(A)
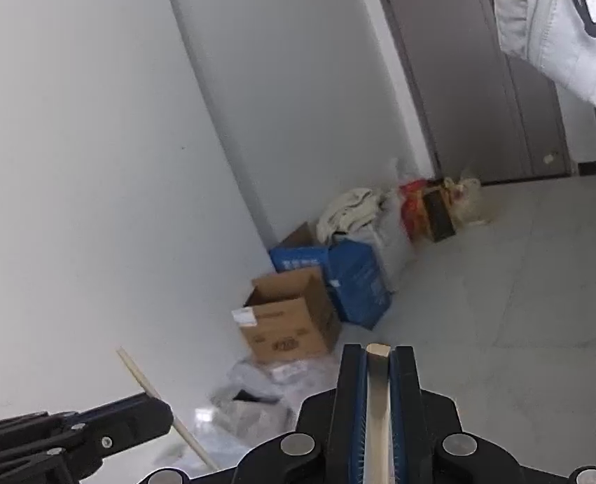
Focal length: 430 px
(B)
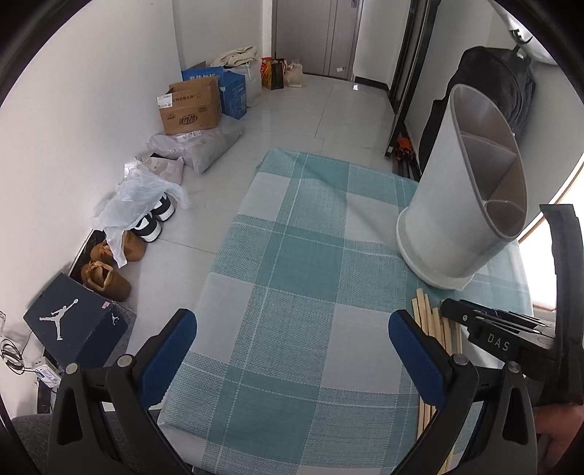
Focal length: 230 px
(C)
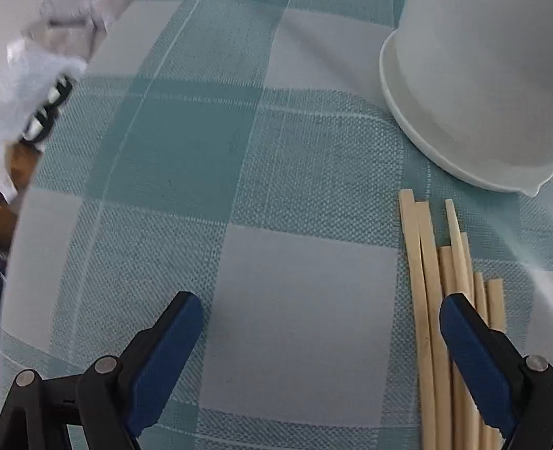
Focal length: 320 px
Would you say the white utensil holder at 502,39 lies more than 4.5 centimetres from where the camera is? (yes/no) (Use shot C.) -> yes
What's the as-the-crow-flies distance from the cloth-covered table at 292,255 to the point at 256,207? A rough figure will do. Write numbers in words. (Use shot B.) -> seven centimetres
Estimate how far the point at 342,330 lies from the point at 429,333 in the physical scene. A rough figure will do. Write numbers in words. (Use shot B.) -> nine centimetres
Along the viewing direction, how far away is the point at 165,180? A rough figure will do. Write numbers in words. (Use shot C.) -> thirteen centimetres
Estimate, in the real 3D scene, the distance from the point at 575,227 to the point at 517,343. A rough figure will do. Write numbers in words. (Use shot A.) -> seventy-six centimetres
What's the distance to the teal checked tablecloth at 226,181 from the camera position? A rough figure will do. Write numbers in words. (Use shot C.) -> thirteen centimetres
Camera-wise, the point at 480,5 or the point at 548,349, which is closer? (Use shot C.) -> the point at 480,5
